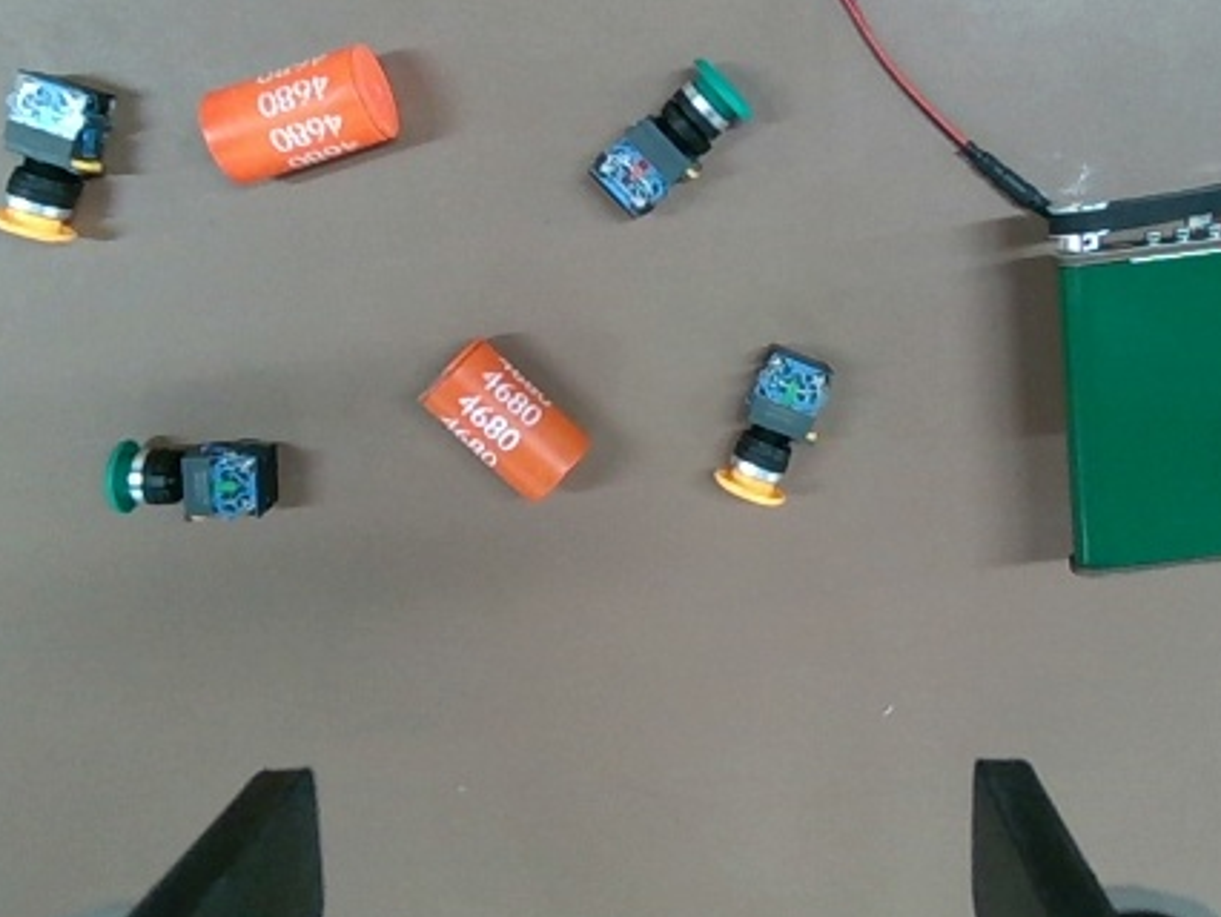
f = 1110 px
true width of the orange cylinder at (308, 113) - 4.4 centimeters
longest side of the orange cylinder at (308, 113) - 8.9 centimeters
